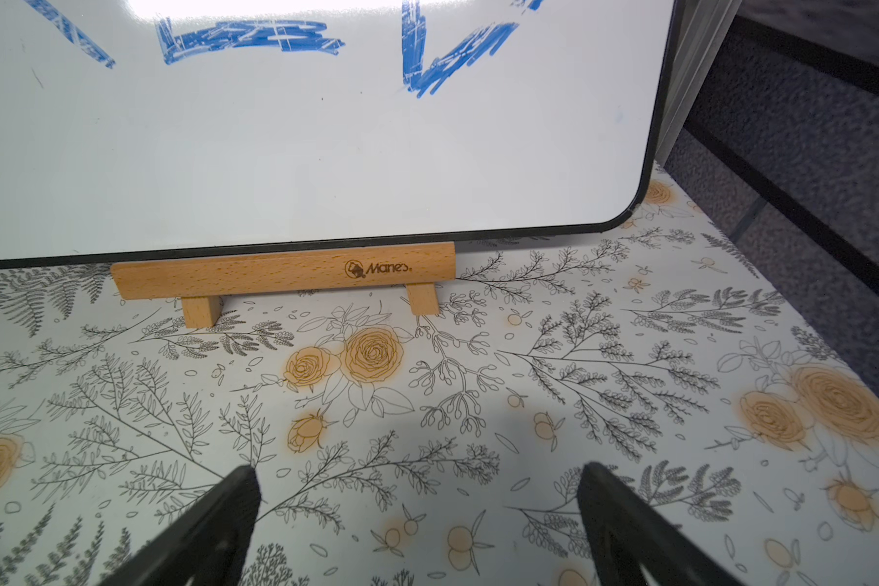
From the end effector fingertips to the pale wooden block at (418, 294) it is 0.131m.
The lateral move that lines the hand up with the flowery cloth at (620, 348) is 0.124m right.
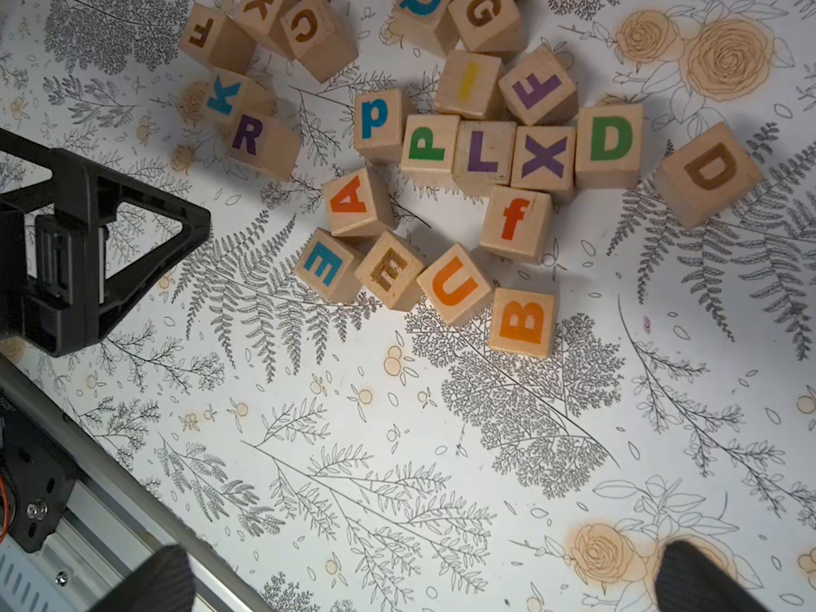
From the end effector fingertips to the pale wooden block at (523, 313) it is 0.151m.
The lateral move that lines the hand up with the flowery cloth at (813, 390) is 0.178m right.
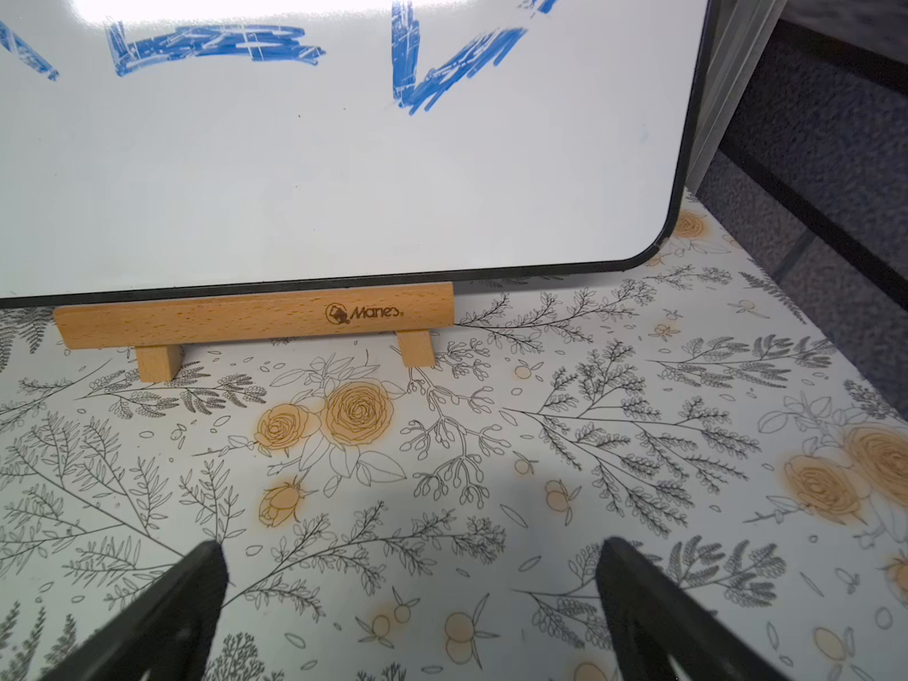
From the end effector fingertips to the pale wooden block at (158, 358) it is 0.193m.
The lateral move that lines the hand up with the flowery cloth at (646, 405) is 0.124m right.
